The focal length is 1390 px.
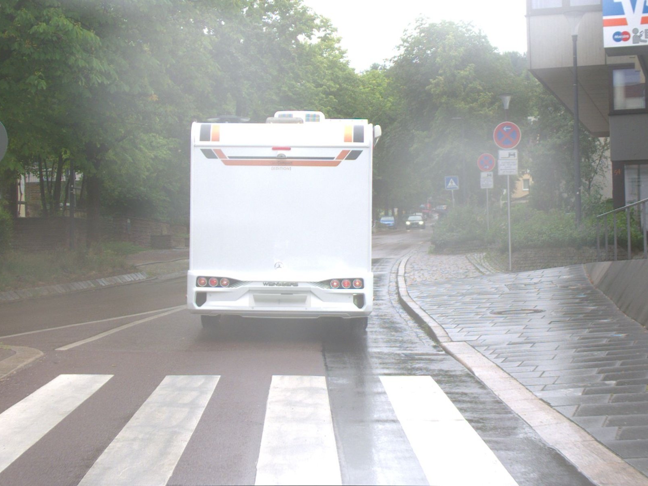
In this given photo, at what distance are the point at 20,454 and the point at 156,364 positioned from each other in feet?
18.3

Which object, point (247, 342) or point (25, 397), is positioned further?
point (247, 342)

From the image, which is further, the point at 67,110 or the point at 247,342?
the point at 67,110

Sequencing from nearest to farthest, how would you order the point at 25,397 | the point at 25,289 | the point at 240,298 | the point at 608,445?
the point at 608,445, the point at 25,397, the point at 240,298, the point at 25,289

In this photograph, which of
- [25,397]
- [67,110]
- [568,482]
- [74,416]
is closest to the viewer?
[568,482]

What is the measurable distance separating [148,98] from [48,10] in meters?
3.04

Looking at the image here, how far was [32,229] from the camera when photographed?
4994cm

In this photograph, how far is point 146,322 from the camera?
63.3 feet

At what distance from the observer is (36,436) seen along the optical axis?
9.68 meters

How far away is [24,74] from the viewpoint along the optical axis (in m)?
26.6

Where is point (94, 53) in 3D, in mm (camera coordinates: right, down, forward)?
(-4365, -3583, 26393)

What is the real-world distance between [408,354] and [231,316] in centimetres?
212

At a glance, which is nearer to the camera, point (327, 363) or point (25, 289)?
point (327, 363)

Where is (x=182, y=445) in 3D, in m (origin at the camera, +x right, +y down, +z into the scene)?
(-0.94, 1.35, 9.27)

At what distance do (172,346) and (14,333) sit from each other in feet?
9.01

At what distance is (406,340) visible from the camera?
1698cm

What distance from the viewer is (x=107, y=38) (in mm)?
26150

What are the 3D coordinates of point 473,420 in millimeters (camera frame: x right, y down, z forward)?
(1143, 1350, 10648)

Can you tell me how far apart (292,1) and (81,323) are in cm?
3814

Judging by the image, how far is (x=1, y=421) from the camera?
1014 cm

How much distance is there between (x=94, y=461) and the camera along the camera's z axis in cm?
868

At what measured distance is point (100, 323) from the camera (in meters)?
19.2

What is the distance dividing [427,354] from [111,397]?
203 inches
